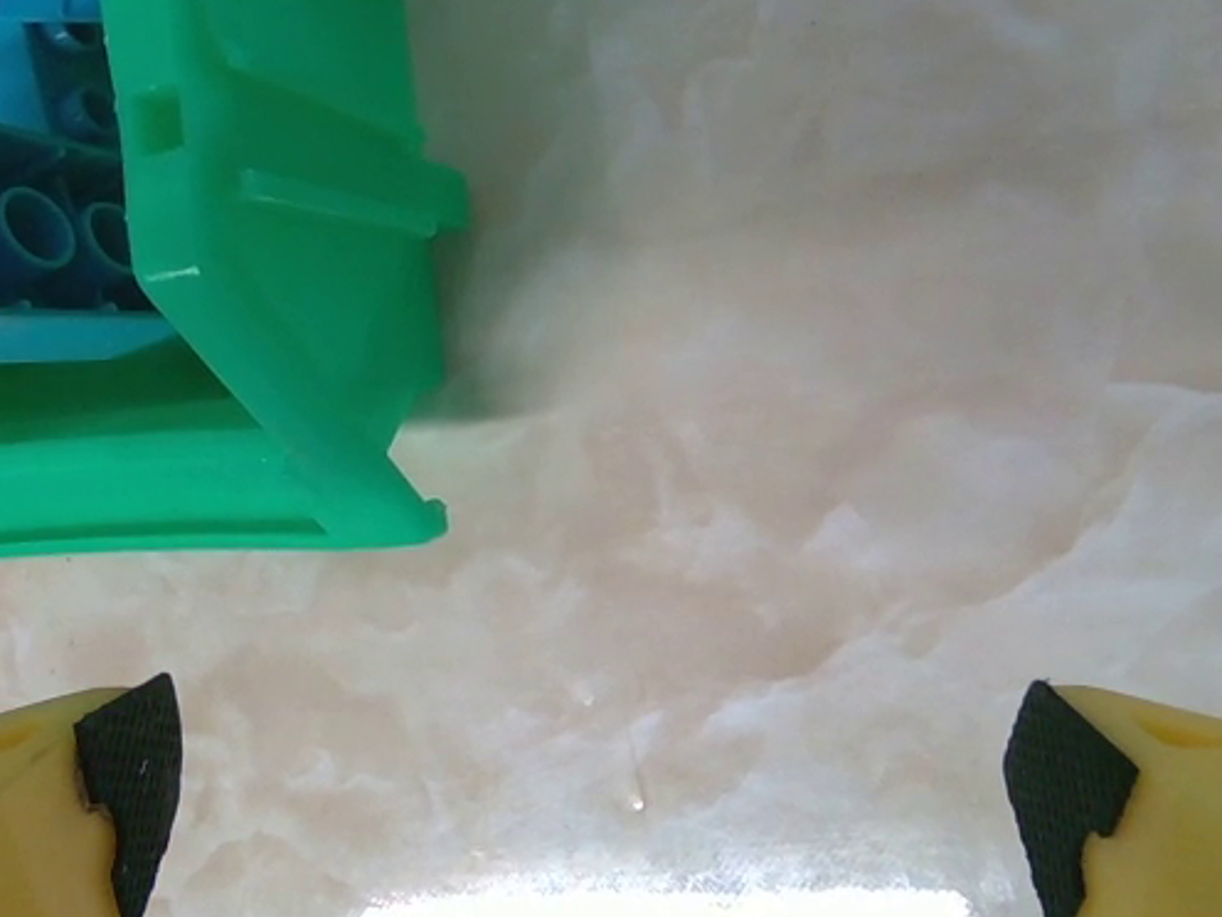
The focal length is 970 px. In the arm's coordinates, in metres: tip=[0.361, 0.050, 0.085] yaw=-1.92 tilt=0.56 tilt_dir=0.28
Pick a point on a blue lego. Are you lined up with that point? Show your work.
Blue lego: at (33, 77)
Going straight down, the gripper lands at: (741, 576)
Gap right in the picture ~ -0.112 m
Gap up in the picture ~ 0.085 m
Picture right, in the arm's axes = (cos(yaw), sin(yaw)) = (cos(-1.92), sin(-1.92)) = (-0.342, -0.940)
Picture up, in the arm's axes = (-sin(yaw), cos(yaw)) = (0.940, -0.342)
Move = gap right * picture right + gap up * picture up = -0.112 * (-0.342, -0.940) + 0.085 * (0.940, -0.342) = (0.118, 0.076) m
New position = tip + move = (0.361, 0.050) + (0.118, 0.076) = (0.479, 0.126) m
Length of the move = sqrt(0.118**2 + 0.076**2) = 0.140 m
Lined up (within 0.02 m)? 0.140 >= 0.02, so no
